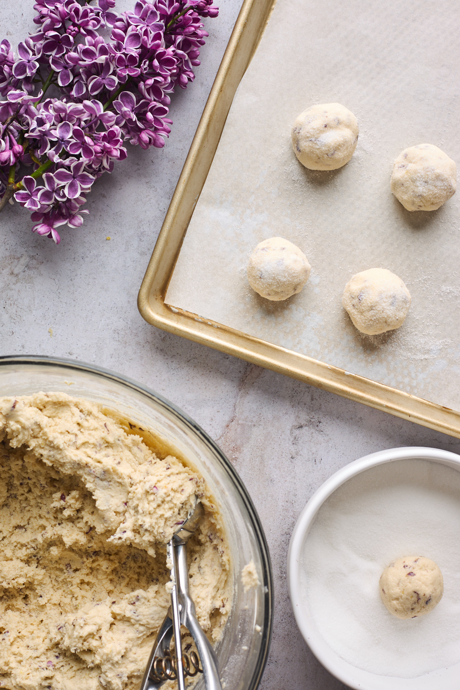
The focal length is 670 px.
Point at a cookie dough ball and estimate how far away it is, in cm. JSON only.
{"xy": [324, 136], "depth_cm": 36.4}
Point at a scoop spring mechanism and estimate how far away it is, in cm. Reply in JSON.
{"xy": [170, 666], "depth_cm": 31.5}
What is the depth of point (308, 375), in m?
0.37
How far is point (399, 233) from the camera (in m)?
0.38
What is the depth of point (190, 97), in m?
0.38
